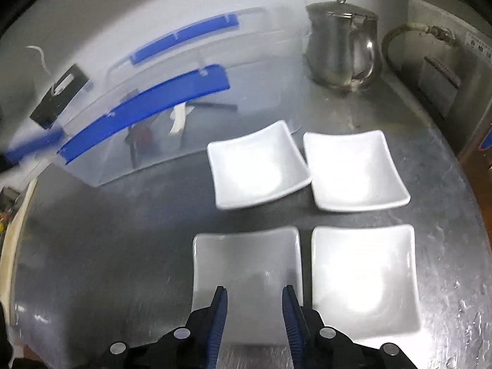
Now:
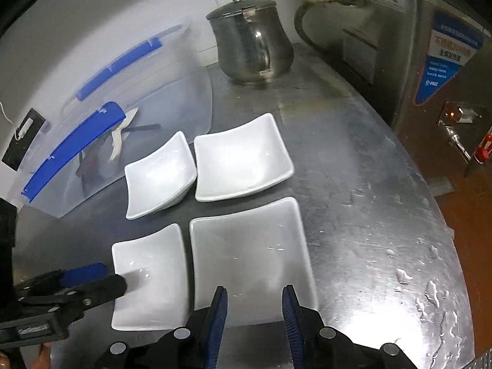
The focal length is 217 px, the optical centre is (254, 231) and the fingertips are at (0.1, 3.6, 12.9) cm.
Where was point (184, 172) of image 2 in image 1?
[287, 168]
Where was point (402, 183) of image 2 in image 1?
[469, 224]
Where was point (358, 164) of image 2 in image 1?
[438, 198]
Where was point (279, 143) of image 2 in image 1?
[391, 165]
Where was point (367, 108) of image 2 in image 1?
[445, 144]
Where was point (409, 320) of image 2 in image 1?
[459, 344]
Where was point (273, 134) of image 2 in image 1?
[385, 155]
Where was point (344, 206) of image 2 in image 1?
[428, 236]
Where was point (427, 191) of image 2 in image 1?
[485, 235]
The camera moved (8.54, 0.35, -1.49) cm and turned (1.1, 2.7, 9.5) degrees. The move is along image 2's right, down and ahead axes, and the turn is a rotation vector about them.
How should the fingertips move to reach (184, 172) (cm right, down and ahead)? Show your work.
In image 1: (287, 168)
Lens distortion: small
With the camera's turn undone = (287, 168) rotated by (-1.1, -2.7, -9.5) degrees = (266, 169)
Disparity in x = 266 - 184 = 82 px
Pixels from centre = 266 - 254 = 12 px
Depth = (focal length * move right - pixels from centre * move ahead) / disparity = (217 * 8.54 - 12 * (-1.49)) / 82 = (1853.18 - (-17.88)) / 82 = 1871.06 / 82 = 22.8 cm
Right of the camera: about -7.8 cm
Down from the camera: about -6.6 cm
From the fingertips = (right, down, depth) - fingertips = (-7.8, -6.6, 22.8) - (0.1, 3.6, 12.9) = (-7.9, -10.2, 9.9) cm
Is that point where the fingertips would close? no
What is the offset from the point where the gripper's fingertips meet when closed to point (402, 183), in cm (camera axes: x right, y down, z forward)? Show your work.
In image 1: (469, 224)
Lens distortion: too large to triangulate
Estimated depth: about 18.3 cm
Right of the camera: about 15.5 cm
Down from the camera: about -5.0 cm
From the fingertips = (right, down, depth) - fingertips = (15.5, -5.0, 18.3) - (0.1, 3.6, 12.9) = (15.4, -8.6, 5.4) cm
Is that point where the fingertips would close? no
